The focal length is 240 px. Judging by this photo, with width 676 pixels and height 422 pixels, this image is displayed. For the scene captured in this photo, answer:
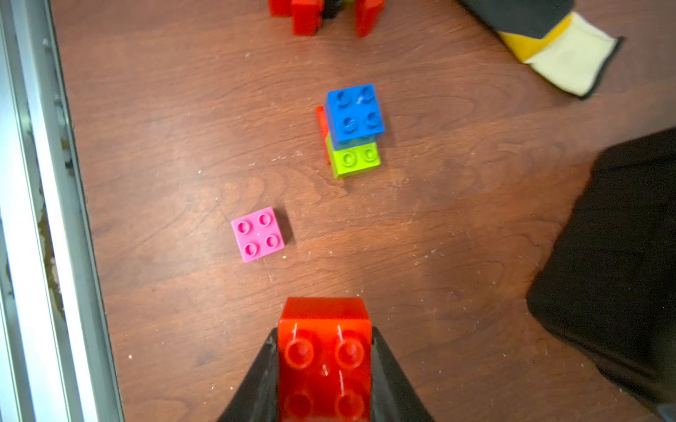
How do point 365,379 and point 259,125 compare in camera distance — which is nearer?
point 365,379

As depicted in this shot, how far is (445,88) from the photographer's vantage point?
0.731 ft

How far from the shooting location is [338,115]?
152 millimetres

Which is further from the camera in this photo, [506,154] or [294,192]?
[506,154]

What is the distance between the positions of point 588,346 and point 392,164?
19.2cm

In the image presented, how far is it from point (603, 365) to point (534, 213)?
0.418 feet

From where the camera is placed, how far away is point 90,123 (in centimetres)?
18.7

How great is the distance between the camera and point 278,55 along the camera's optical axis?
0.676 feet

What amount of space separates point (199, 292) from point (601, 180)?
36.9 centimetres

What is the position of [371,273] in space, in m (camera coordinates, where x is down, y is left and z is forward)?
(0.054, -0.040, 0.207)

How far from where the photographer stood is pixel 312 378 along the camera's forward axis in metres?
0.08

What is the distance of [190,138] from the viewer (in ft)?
0.64

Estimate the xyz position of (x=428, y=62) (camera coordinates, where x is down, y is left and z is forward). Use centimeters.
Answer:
(-12.6, -9.6, 22.2)

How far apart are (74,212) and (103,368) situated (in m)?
0.11

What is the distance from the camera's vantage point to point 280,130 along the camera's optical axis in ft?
0.67

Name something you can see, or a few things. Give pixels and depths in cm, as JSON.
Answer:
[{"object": "red brick", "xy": [324, 347], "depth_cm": 7.9}]

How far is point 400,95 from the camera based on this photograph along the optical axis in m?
0.22

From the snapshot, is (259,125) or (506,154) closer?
(259,125)
